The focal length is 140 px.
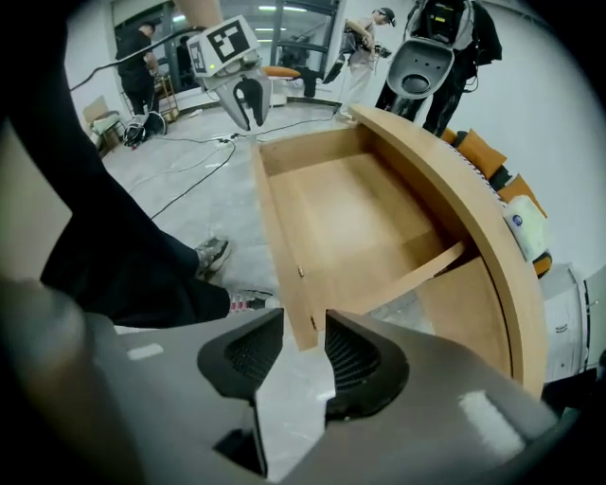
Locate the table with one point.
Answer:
(465,180)

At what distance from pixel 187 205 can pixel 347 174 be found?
0.751 metres

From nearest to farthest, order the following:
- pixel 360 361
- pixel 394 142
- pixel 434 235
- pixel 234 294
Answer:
pixel 360 361 → pixel 394 142 → pixel 434 235 → pixel 234 294

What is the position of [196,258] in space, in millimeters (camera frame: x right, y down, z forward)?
(-344, 55, 387)

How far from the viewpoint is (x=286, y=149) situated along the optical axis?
273 mm

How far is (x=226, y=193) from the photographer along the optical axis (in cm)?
64.7

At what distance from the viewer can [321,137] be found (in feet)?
0.893

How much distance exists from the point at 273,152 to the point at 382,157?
261 millimetres

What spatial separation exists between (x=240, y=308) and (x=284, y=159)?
0.396 m

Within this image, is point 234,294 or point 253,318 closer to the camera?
point 253,318

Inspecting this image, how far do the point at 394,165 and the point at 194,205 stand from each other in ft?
2.696

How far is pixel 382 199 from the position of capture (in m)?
0.247

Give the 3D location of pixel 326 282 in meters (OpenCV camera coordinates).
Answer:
(0.027, 0.054, 0.179)

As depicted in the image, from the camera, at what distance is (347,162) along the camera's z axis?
0.302m

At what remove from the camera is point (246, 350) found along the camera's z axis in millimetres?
62

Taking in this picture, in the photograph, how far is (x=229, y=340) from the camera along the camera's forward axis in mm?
54

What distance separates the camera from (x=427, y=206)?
0.755 ft

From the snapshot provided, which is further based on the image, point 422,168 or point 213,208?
point 213,208
